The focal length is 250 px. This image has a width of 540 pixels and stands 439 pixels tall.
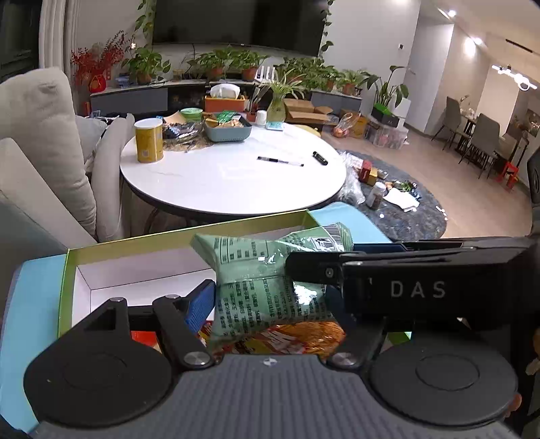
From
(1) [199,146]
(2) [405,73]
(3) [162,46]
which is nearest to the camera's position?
(1) [199,146]

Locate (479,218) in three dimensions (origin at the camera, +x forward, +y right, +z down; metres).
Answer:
(1.785, 1.993, -0.067)

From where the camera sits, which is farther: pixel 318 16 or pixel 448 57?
pixel 448 57

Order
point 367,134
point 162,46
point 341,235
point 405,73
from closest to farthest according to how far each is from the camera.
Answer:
point 341,235
point 162,46
point 367,134
point 405,73

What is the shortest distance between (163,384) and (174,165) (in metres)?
0.70

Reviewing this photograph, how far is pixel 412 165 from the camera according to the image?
7.427 feet

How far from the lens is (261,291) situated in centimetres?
13.1

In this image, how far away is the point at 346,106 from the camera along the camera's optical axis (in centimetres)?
237.1

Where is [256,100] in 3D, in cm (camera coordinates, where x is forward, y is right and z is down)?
(102.2, -5.9, -55.3)

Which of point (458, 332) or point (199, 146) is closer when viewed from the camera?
point (458, 332)

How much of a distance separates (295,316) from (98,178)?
582 millimetres

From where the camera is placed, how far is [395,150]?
250.0cm

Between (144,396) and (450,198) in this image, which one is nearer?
(144,396)

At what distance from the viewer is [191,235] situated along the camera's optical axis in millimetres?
245

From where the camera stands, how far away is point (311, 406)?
44mm

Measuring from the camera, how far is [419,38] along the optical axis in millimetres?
2491

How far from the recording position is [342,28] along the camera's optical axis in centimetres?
196.0

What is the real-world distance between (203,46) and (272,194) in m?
1.94

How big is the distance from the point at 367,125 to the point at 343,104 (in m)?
0.33

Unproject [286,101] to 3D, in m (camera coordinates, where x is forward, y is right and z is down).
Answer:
(2.059, 0.145, -1.104)

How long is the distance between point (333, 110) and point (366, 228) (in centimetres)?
234.5

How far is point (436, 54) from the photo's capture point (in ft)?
8.27

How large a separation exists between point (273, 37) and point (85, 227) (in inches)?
88.65
